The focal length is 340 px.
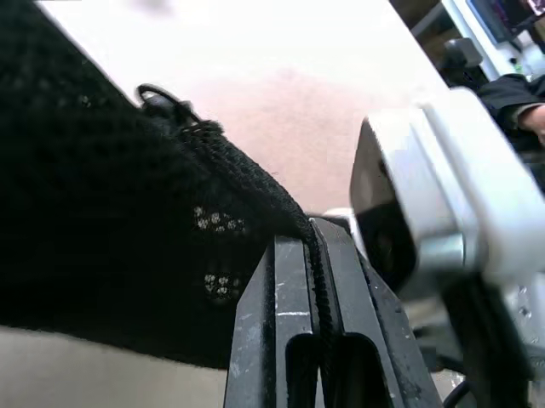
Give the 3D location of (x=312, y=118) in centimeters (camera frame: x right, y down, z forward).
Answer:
(3.6, -8.0, 31.0)

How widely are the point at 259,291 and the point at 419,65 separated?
0.625m

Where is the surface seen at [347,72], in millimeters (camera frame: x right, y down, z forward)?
(86, -153, 388)

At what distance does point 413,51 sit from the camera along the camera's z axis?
58.1 centimetres

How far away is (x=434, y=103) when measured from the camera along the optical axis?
0.096 meters

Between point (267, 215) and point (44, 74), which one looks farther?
point (267, 215)

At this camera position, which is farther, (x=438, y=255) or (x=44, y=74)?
(x=438, y=255)

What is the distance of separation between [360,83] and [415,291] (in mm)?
353

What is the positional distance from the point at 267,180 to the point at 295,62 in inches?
10.94

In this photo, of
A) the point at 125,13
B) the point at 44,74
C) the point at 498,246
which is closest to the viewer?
the point at 44,74

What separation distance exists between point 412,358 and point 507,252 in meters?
0.045

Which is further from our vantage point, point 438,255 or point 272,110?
point 272,110

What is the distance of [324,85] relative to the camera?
34.6cm

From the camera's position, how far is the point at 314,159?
0.941 ft

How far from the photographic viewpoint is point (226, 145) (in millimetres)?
92

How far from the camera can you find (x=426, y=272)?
0.284ft

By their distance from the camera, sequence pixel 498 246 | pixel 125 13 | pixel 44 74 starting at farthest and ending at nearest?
pixel 125 13, pixel 498 246, pixel 44 74

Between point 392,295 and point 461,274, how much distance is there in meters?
0.035

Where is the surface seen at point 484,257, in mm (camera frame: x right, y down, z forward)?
(53, 13, 83)

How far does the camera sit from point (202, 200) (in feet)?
0.272

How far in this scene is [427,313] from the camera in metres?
0.080

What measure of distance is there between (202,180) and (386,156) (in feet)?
0.163

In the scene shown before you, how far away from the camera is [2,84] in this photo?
0.178 feet
